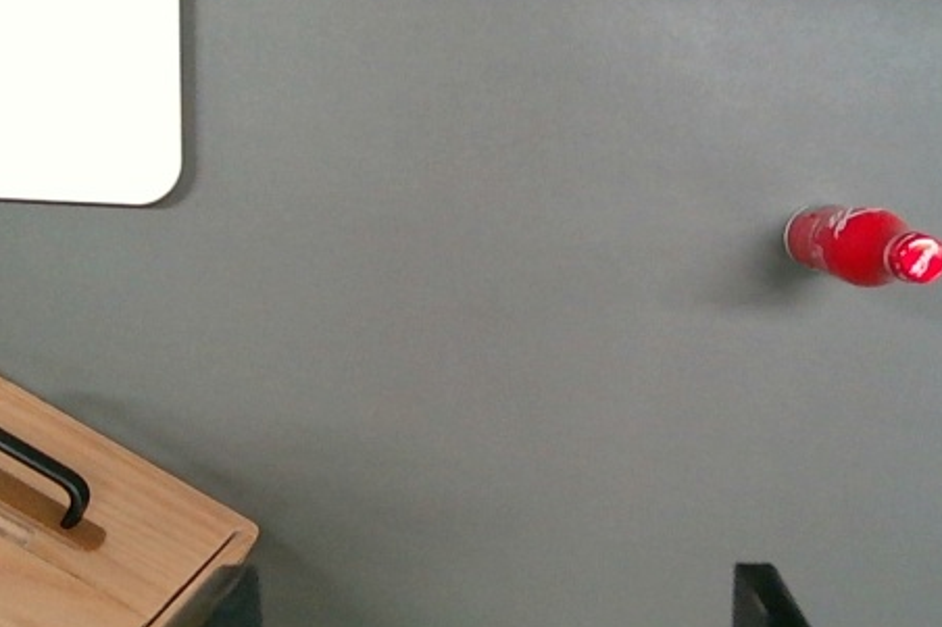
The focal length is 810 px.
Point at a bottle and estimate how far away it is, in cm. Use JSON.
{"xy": [870, 248], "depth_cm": 47.6}
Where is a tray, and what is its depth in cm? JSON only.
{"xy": [21, 53], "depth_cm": 59.8}
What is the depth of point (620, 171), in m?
0.612
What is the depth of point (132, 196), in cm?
61.1
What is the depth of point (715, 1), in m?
0.598
